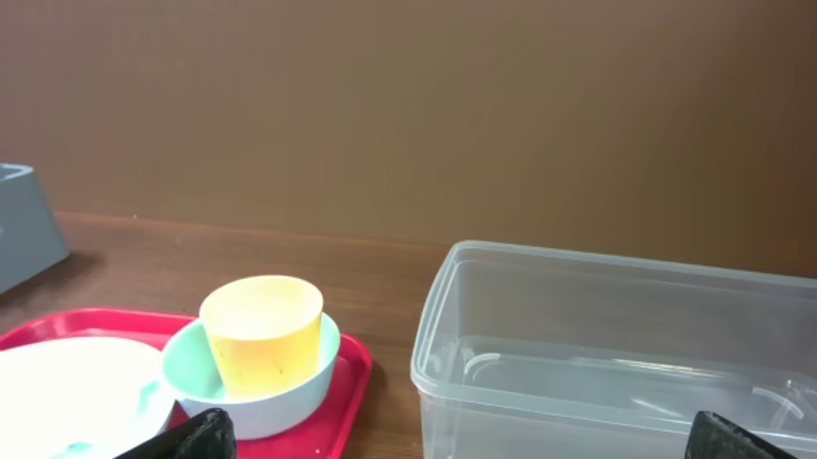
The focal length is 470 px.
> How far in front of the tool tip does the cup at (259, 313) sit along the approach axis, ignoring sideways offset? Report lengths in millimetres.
~203 mm
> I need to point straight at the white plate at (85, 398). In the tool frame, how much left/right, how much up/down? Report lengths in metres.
Left: 0.273 m and down: 0.160 m
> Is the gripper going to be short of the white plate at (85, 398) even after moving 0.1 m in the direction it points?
Yes
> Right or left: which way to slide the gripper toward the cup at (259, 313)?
Left
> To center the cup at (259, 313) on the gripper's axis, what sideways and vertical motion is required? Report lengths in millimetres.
Left: 138 mm and down: 94 mm
